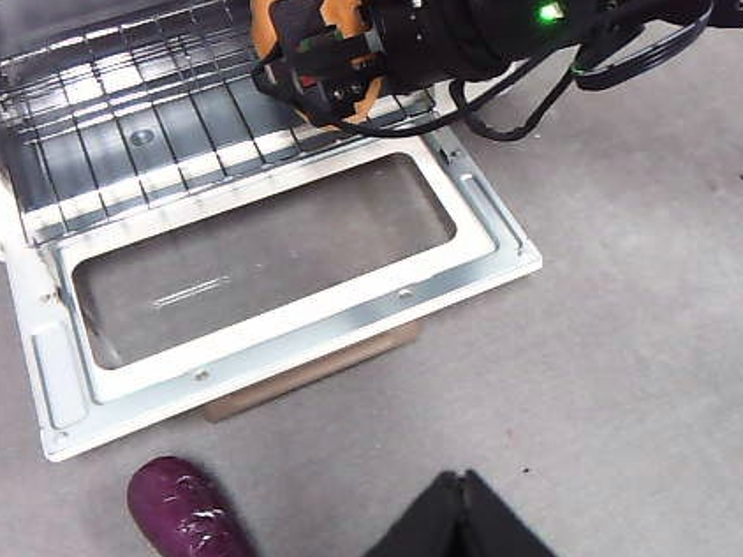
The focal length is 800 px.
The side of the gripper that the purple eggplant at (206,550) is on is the left.
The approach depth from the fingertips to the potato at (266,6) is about 376 mm.
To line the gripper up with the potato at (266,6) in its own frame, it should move 107 mm left and 86 mm up.
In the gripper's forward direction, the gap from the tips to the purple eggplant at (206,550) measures 232 mm.
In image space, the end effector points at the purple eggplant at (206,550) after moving down.
